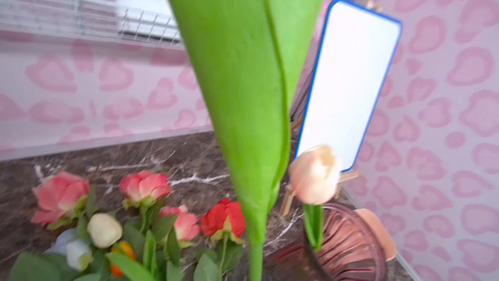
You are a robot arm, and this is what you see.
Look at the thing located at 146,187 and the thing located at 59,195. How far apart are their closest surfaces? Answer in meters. 0.04 m
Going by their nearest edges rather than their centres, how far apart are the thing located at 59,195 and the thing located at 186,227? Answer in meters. 0.11 m
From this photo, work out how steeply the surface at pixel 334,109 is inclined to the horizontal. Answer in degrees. 65°
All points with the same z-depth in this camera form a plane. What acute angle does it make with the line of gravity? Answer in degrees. 39°
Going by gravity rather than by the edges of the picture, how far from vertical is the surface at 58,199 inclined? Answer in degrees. 64°
